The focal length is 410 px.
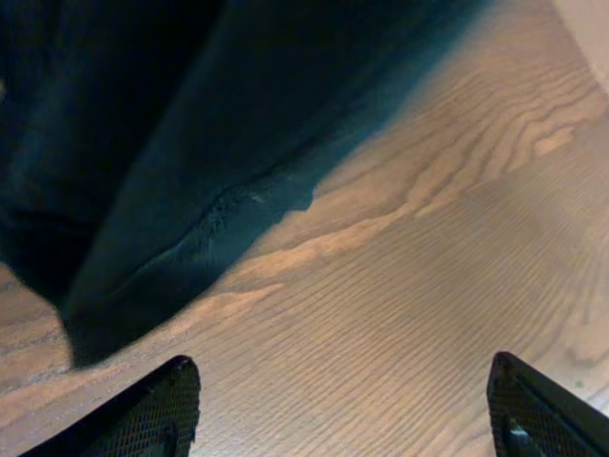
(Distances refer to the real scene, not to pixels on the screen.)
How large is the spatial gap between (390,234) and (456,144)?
0.143 meters

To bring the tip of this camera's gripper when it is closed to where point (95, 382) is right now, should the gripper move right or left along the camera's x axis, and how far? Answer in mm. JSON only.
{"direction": "left", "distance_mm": 112}

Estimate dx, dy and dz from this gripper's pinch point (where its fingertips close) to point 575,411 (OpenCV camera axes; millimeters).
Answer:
(37, -4, -33)

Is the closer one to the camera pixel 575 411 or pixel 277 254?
pixel 575 411

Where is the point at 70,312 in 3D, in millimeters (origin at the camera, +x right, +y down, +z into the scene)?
(-121, 44, 221)

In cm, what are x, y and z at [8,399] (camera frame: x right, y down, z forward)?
(-13.7, 7.9, 20.0)

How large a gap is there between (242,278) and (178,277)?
0.129 ft

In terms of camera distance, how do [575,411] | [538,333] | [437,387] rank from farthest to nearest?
1. [538,333]
2. [437,387]
3. [575,411]

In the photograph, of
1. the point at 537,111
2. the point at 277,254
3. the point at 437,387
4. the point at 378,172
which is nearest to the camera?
the point at 277,254

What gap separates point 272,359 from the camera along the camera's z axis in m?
0.258

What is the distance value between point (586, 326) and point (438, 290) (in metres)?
0.204

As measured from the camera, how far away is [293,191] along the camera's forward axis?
30.4 centimetres

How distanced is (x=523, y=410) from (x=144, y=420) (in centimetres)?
7.0

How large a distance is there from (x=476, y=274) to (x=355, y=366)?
5.97 inches

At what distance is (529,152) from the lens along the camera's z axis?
0.460 metres

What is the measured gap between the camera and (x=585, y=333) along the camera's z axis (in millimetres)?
403

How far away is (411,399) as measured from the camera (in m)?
0.291

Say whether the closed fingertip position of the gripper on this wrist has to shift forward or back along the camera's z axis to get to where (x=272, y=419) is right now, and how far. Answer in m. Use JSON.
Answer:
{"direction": "forward", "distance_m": 0.152}

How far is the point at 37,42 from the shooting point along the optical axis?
23.8cm

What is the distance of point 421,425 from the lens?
28.8 cm

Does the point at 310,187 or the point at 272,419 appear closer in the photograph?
the point at 272,419

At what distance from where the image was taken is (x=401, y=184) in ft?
1.158

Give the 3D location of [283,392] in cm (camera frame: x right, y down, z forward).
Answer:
(-1.3, 10.1, 25.5)

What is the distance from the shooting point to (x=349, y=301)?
29.5cm

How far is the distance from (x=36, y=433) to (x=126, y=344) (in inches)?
2.06

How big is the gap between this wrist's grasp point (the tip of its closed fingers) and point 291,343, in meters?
0.177
